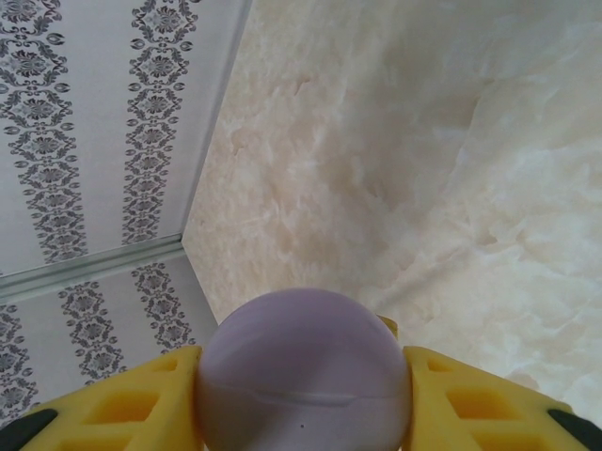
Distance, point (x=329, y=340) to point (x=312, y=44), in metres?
Approximately 0.316 m.
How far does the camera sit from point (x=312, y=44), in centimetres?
About 32.7 cm from the camera.
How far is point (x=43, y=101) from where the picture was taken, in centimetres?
Estimated at 41.2 cm.
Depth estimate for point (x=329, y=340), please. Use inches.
I'd say 2.8 in.
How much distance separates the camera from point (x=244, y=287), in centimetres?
About 57.4 cm.
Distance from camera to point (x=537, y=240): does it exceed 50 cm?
Nope.
